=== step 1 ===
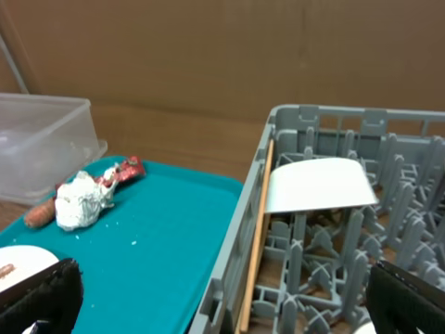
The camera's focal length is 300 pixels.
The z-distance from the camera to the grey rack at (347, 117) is 0.444 m.
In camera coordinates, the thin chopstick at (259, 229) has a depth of 0.319 m.
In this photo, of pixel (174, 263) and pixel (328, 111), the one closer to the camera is pixel (174, 263).
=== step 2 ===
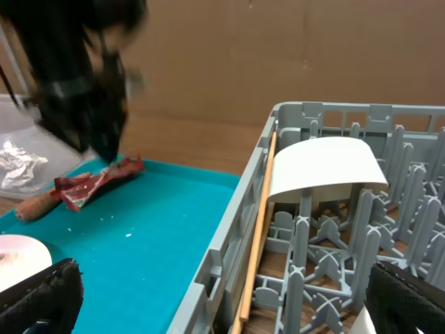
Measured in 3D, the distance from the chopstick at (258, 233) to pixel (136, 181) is 0.261 m.
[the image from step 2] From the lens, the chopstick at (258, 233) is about 0.286 m away.
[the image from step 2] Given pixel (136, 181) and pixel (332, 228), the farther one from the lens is pixel (136, 181).
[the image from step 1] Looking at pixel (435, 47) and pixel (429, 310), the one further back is pixel (435, 47).
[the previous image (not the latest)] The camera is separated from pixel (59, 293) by 0.082 m.
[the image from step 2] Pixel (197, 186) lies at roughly 0.455 m from the camera.
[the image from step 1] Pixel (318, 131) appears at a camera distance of 0.469 m.
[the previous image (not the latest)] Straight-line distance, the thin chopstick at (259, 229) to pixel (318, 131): 0.223 m.
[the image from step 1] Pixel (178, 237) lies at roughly 0.393 m from the camera.
